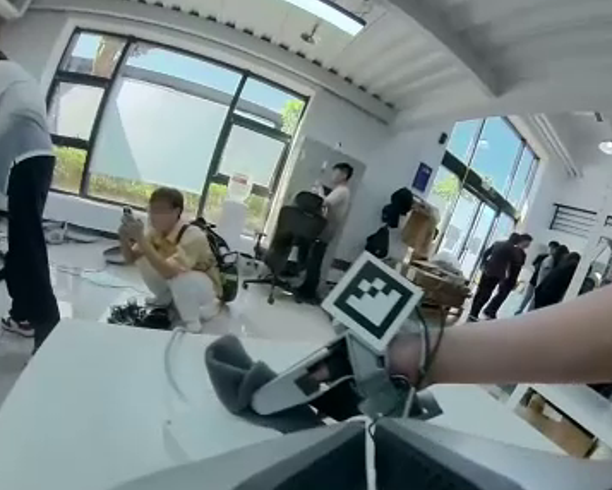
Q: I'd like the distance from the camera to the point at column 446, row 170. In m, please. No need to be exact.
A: 3.95
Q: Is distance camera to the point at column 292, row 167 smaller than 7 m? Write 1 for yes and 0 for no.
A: 1
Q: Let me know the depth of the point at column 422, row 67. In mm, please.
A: 2392
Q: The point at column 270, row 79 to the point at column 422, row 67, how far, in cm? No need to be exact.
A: 198
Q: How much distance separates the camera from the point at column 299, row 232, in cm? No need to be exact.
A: 251
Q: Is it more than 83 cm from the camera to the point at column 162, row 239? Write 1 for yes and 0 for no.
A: 1
